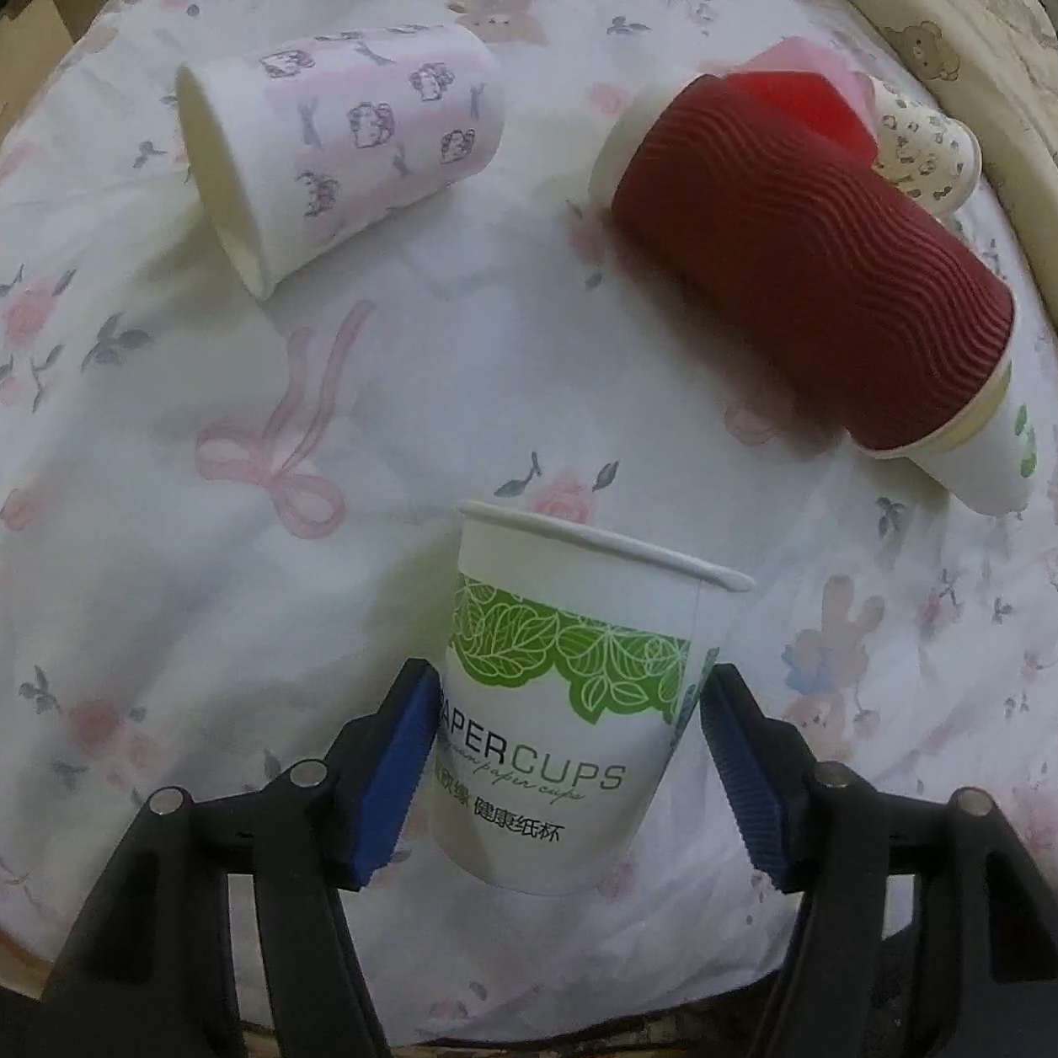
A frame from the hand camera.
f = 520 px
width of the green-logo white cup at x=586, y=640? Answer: roughly 0.051 m
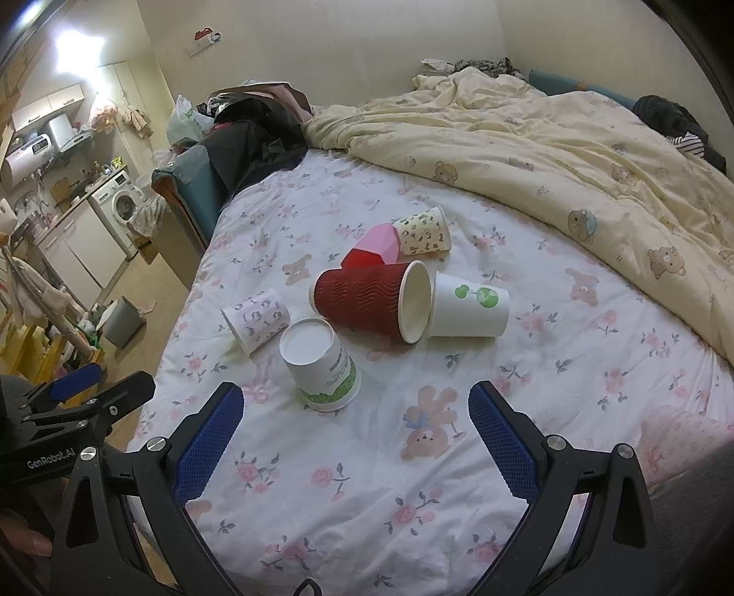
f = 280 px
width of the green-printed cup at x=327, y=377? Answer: roughly 0.055 m
